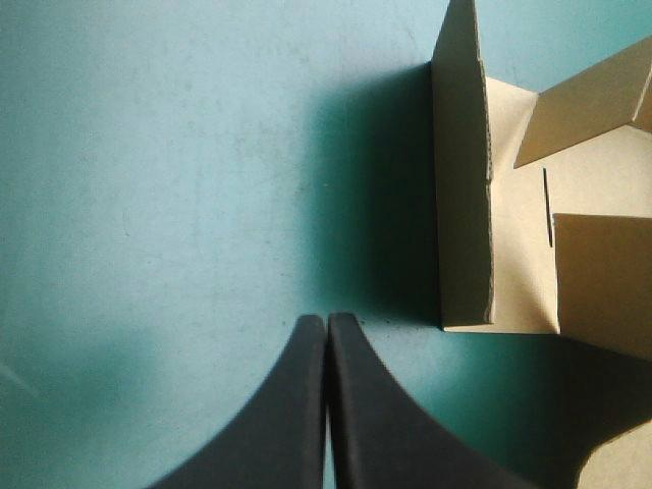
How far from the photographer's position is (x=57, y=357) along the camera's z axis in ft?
0.691

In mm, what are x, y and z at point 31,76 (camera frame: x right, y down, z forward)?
(-132, -65, 230)

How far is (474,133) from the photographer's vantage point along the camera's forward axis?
0.263 metres

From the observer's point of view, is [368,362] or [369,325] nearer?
[368,362]

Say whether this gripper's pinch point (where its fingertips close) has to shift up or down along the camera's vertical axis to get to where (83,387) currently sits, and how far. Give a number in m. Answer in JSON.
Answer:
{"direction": "down", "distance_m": 0.039}

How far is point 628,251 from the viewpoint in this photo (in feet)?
0.995

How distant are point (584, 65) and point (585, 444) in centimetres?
30.8

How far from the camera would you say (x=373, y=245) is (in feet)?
0.987

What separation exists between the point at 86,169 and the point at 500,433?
28.1 centimetres

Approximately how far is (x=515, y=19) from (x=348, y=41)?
17.1 cm

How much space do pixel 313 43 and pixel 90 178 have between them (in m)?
0.159

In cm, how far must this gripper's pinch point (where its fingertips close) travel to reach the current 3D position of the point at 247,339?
13.9

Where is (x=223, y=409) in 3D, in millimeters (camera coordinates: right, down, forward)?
(-46, 89, 238)

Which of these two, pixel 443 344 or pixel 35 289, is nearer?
pixel 35 289

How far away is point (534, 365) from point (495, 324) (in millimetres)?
44

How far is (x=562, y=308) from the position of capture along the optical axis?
35.1 cm

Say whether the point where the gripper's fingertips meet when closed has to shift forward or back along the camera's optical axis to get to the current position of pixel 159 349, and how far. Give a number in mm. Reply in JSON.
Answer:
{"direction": "forward", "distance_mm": 110}

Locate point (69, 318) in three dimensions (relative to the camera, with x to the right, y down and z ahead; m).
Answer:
(-0.107, 0.042, 0.216)

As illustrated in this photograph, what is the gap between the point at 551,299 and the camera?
35.9 cm

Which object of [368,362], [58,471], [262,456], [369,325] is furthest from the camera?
[369,325]

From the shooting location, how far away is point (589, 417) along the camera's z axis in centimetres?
35.6

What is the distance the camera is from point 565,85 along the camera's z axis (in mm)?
371

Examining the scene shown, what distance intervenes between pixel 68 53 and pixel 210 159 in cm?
8.1

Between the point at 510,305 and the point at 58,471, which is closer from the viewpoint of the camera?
the point at 58,471

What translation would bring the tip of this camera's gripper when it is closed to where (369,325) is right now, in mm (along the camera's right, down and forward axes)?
(25, 29, 167)

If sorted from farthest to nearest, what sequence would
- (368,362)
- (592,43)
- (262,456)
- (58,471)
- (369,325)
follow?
(592,43) → (369,325) → (58,471) → (368,362) → (262,456)

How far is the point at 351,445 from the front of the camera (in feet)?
0.224
